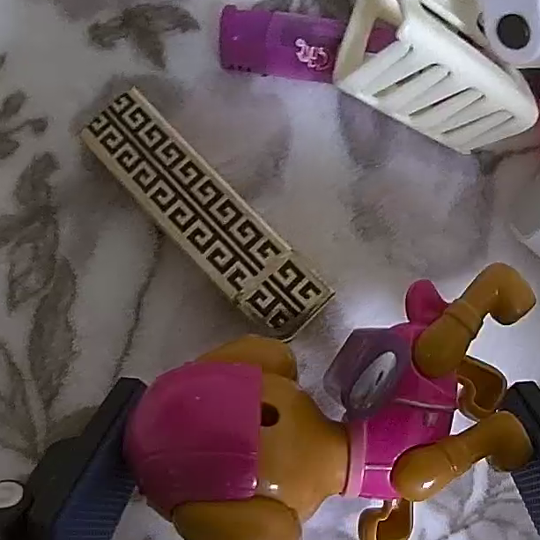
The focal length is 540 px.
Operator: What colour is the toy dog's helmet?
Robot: The toy dog's helmet is pink.
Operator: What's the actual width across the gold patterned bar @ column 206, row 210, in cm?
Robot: 2.0
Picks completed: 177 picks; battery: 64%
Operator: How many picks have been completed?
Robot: 177 picks
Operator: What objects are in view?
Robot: A toy dog, a patterned bar, a purple object, a slotted cream plastic item, gripper jaws and a floral cloth.
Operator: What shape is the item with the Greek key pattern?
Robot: It is a long, narrow rectangular bar.
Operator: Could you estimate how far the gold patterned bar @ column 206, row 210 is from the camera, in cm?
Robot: 13.4
